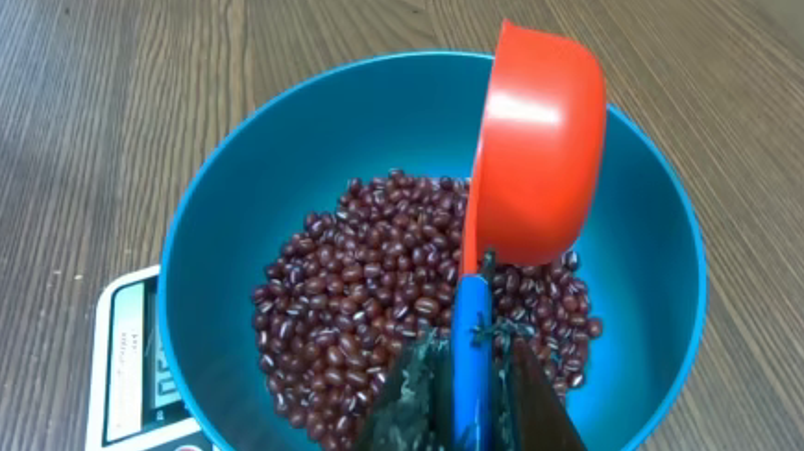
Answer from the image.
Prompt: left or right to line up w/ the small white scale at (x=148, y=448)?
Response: Easy: left.

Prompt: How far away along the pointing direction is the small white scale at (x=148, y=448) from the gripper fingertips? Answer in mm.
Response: Something like 83 millimetres.

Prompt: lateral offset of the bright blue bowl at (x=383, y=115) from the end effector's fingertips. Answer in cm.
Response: Approximately 4.5 centimetres to the left.

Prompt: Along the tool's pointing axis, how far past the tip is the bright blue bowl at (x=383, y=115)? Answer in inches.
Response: Around 6.5 inches to go.

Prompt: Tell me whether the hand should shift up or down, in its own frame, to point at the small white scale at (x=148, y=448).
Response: It's down.

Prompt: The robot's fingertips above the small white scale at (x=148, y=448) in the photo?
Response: Yes.

